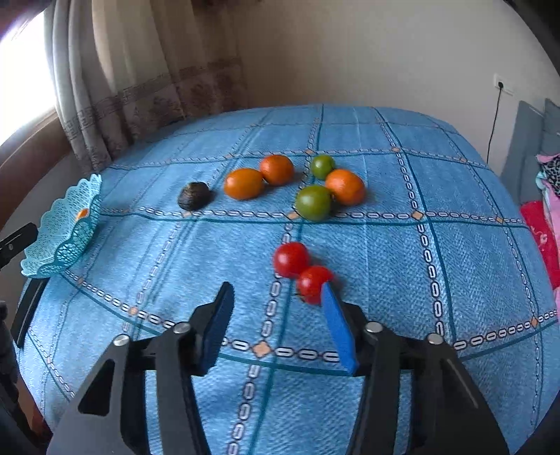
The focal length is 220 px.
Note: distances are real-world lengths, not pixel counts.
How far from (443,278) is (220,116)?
1.909 ft

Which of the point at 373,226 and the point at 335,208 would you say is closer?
the point at 373,226

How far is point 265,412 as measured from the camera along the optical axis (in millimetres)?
98

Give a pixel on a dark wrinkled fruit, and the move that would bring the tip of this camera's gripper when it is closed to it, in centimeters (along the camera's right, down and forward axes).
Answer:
(193, 196), offset (-9.8, -7.6, 10.2)

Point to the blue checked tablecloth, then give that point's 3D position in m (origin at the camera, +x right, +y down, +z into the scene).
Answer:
[385, 266], at (0.084, 0.028, 0.153)

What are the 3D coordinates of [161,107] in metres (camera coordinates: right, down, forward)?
(-0.388, -0.411, 0.551)

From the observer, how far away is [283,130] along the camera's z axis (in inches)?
13.96

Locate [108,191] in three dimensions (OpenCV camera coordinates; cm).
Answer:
(-33.3, -7.8, 32.2)

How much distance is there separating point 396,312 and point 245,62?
1244 mm

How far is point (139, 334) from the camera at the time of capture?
0.464 feet

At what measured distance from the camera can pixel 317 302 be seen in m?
0.138

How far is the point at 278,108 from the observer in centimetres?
48.4

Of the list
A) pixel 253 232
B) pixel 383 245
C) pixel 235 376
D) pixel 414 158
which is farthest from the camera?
pixel 414 158

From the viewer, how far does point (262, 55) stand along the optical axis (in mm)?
839

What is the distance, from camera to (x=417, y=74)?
27.03 inches

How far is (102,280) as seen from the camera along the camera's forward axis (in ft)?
0.602

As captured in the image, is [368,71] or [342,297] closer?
[342,297]

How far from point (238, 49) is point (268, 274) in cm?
120.9

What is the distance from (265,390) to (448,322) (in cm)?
13.5
